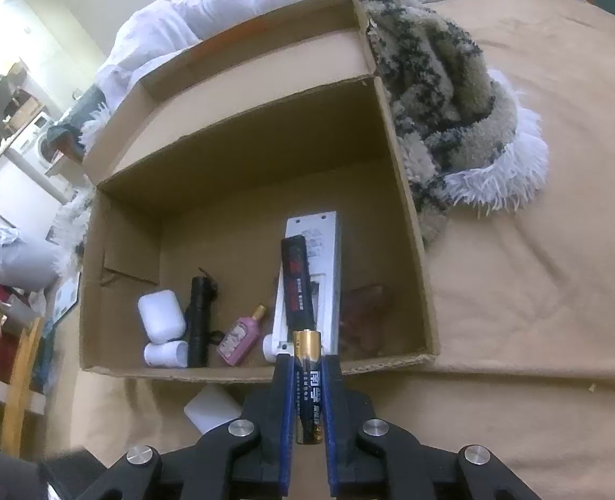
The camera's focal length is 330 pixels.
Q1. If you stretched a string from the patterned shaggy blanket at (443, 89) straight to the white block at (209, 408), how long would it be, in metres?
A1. 0.362m

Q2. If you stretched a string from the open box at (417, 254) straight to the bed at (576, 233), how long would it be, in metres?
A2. 0.187m

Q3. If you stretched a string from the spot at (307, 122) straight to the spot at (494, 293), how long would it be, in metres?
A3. 0.195m

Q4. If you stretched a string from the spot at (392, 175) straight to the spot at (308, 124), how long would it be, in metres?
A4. 0.088m

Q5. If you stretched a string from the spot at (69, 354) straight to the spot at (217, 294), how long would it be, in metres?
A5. 1.338m

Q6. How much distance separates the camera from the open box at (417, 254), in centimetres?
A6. 15.9cm

